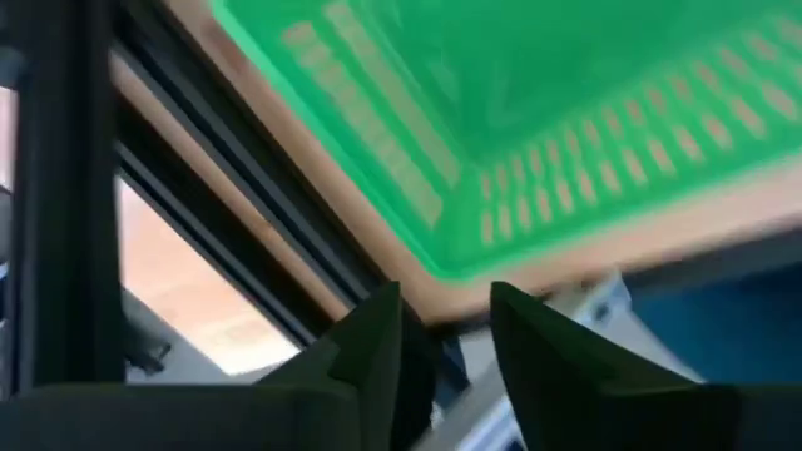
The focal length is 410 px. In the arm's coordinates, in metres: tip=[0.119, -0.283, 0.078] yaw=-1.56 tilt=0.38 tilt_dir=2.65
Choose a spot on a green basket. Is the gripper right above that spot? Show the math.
Green basket: pixel (519, 119)
Where the gripper would land: (467, 140)
Error right in the image ≈ 0.021 m
Error up in the image ≈ 0.011 m
Image right, in the arm's axes = (cos(yaw), sin(yaw)) = (cos(-1.56), sin(-1.56)) = (0.011, -1.000)
Image up, in the arm's axes = (-sin(yaw), cos(yaw)) = (1.000, 0.011)
Move = error right × image right + error up × image up = 0.021 × (0.011, -1.000) + 0.011 × (1.000, 0.011) = (0.011, -0.021) m
New position = tip + move = (0.119, -0.283) + (0.011, -0.021) = (0.130, -0.304) m
Distance to move = √(0.011² + (-0.021)²) = 0.024 m
Lined up (within 0.02 m)? 0.024 ≥ 0.02, so no
